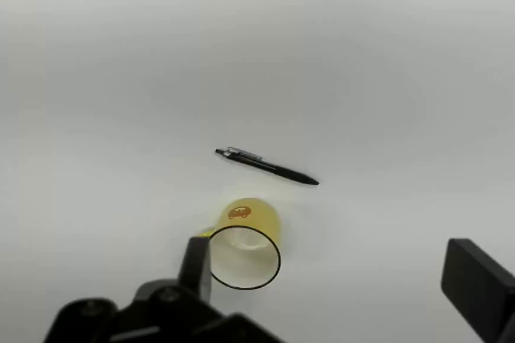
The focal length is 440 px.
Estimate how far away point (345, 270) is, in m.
0.629
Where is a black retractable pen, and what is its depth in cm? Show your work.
Location: (234, 154)
Edges: (218, 149), (318, 182)
Span in pixels = sqrt((318 - 218)^2 + (182 - 149)^2) = 105 px
True span: about 13.6 cm
Depth = focal length * true span / span in pixels = 440 * 13.6 / 105 = 57.0 cm
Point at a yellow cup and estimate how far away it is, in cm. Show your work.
Location: (244, 245)
Edges: (237, 200), (252, 289)
Span in pixels = sqrt((252 - 237)^2 + (289 - 200)^2) = 90 px
True span: about 11.9 cm
Depth = focal length * true span / span in pixels = 440 * 11.9 / 90 = 58.2 cm
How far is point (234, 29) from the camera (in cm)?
49.2
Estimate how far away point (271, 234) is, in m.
0.543
